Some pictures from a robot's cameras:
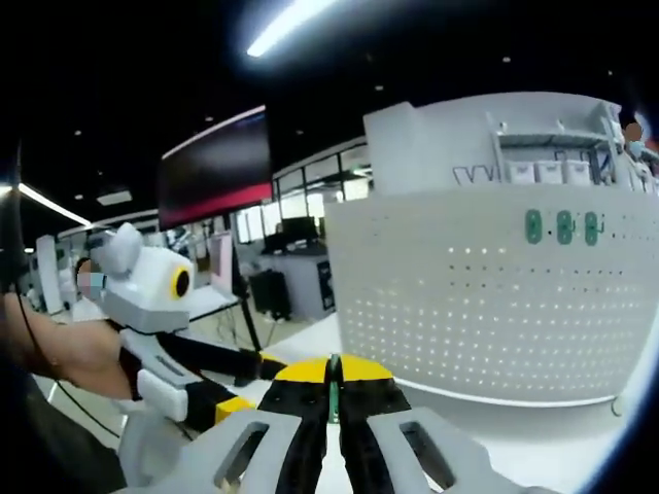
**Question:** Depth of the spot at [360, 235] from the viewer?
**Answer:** 1.3 feet.

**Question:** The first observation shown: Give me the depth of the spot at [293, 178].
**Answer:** 15.9 feet.

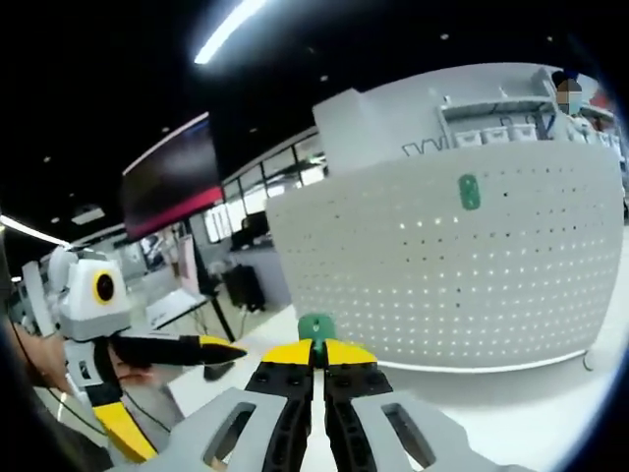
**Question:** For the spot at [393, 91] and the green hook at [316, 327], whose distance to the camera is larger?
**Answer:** The spot at [393, 91].

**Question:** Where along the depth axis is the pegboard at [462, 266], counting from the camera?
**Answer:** 0.8 feet.

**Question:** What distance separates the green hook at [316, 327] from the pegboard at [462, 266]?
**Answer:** 0.8 feet.

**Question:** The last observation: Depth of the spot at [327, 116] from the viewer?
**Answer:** 8.6 feet.

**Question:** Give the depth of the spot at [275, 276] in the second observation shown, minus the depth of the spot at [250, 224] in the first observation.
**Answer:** -8.2 feet.

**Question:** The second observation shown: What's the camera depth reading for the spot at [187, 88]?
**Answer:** 4.6 feet.

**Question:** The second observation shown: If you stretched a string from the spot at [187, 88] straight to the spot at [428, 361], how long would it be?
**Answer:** 8.8 feet.

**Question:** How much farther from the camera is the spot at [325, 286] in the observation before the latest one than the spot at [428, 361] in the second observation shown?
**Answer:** 7.6 feet.

